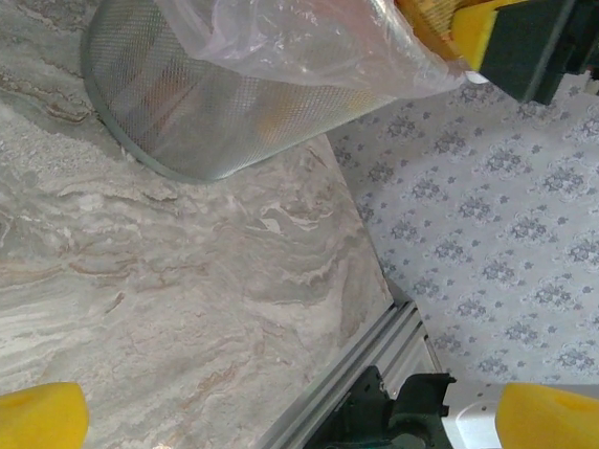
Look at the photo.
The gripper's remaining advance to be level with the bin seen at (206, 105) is 29.1 cm.
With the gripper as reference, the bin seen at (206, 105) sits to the left.
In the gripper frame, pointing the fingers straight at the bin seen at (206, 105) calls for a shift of 6.9 cm to the left and 3.5 cm up.
